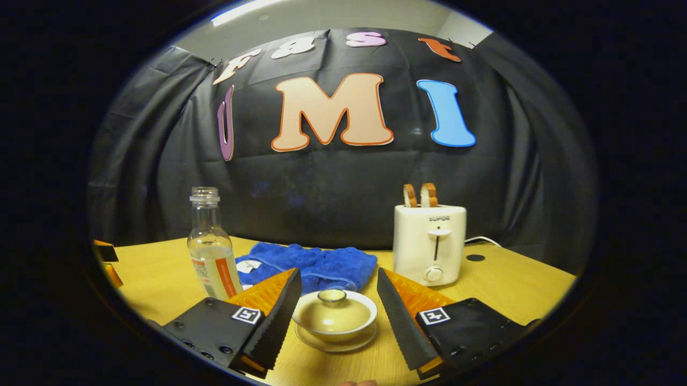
How far away does pixel (393, 115) sit from the point where this was shot?
Answer:
It's roughly 0.470 m from the lens.
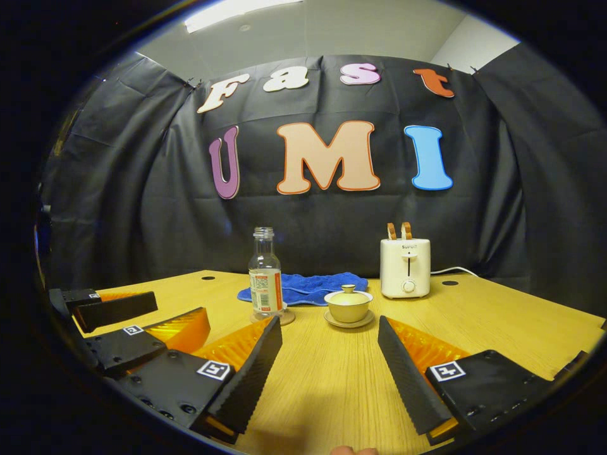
How far away does the teacup seen at (348, 306) sit from the point where this was shot?
Answer:
It's roughly 0.317 m from the lens.
